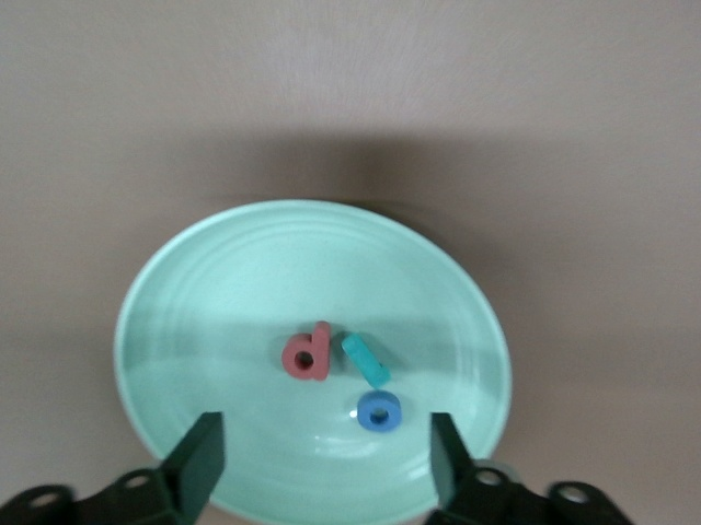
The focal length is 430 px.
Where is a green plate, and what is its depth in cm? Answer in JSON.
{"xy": [220, 284], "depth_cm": 21.5}
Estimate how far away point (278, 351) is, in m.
0.232
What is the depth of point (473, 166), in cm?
19.8
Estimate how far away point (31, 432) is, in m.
0.266
